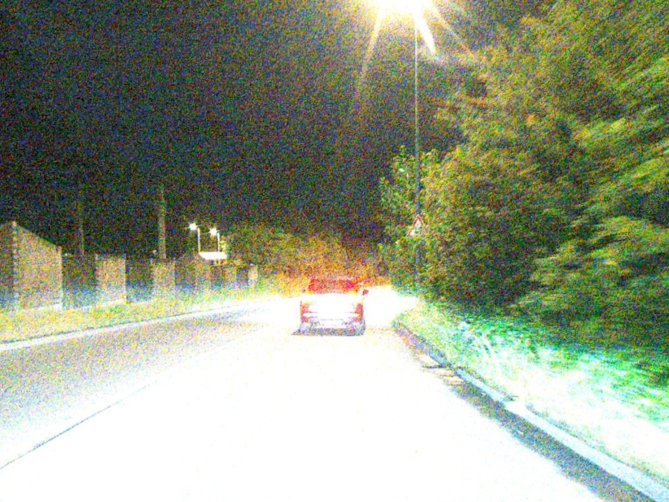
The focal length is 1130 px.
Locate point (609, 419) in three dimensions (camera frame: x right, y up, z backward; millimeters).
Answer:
(2405, -1408, -9981)

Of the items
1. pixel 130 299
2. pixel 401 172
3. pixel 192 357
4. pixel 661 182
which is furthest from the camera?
pixel 401 172

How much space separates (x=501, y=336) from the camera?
53.0ft

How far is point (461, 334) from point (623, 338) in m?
11.9

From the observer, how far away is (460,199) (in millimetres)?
16947

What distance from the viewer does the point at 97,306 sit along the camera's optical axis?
3542cm

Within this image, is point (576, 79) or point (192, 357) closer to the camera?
point (576, 79)

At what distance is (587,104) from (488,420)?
3577mm

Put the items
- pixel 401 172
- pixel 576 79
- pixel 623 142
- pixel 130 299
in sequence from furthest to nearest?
pixel 401 172 → pixel 130 299 → pixel 576 79 → pixel 623 142

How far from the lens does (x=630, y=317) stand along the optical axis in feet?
31.0

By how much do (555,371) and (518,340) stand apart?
13.6 ft

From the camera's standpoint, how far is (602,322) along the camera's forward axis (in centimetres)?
989

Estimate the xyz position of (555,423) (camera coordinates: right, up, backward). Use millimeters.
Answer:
(2233, -1660, -11525)

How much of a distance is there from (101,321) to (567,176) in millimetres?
19801

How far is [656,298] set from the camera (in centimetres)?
880

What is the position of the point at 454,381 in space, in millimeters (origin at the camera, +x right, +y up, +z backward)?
(1834, -1894, -17366)

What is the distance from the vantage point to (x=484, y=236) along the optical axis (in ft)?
54.9

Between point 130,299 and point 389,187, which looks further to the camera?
point 389,187

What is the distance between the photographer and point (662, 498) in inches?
316

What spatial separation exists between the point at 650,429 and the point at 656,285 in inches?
42.1

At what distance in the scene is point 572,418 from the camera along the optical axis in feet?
36.1

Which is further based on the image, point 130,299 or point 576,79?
point 130,299

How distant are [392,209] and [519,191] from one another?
33.0 metres
